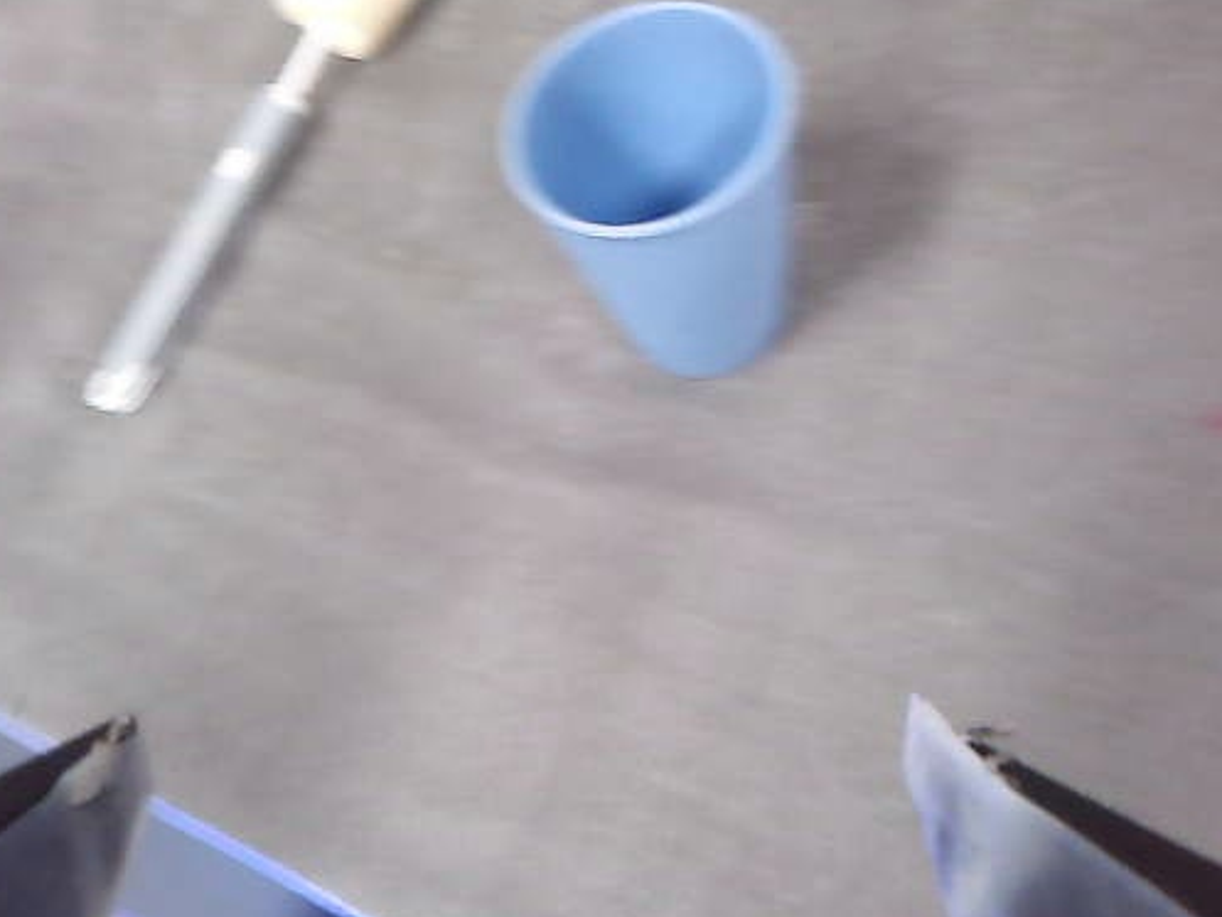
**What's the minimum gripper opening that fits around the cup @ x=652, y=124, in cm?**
8.2 cm.

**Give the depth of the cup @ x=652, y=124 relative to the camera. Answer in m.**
0.367 m.

